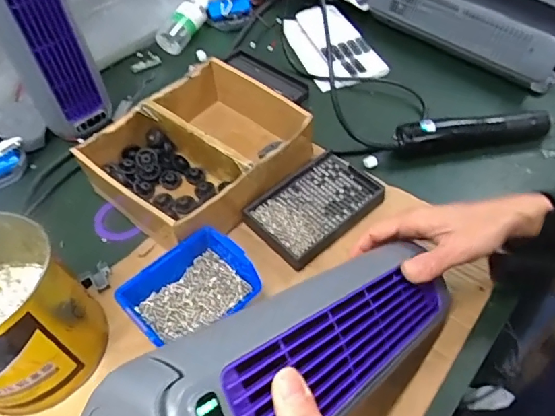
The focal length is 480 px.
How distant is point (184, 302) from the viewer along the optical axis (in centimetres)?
46.7

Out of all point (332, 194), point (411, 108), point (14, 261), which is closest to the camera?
point (14, 261)

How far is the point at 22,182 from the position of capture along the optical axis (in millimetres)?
601

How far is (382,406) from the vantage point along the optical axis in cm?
40.4

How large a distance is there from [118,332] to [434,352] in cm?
29.4

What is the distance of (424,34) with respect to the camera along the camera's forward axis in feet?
2.394

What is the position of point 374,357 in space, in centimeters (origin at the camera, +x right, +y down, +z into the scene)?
(6.2, 9.5, 30.3)

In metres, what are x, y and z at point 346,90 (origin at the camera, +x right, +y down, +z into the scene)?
(0.100, -0.170, 0.690)

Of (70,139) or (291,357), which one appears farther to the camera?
(70,139)

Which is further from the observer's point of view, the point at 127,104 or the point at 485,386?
the point at 127,104

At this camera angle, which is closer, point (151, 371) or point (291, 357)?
point (151, 371)

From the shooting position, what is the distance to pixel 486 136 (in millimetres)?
583

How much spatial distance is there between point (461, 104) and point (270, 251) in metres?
0.378

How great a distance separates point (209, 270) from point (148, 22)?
44.9cm

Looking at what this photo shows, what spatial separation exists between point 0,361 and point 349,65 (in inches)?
22.32

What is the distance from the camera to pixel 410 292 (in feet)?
1.197

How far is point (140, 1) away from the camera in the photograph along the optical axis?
0.722m

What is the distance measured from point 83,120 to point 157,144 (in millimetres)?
111

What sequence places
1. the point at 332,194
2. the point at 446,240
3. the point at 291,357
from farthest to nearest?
the point at 332,194 > the point at 446,240 > the point at 291,357

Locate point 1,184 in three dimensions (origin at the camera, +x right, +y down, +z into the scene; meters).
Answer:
(-0.320, -0.028, 0.586)

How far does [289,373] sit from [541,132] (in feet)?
1.717

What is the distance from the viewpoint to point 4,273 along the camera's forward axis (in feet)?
1.475

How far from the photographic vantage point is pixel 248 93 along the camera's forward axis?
0.595 meters
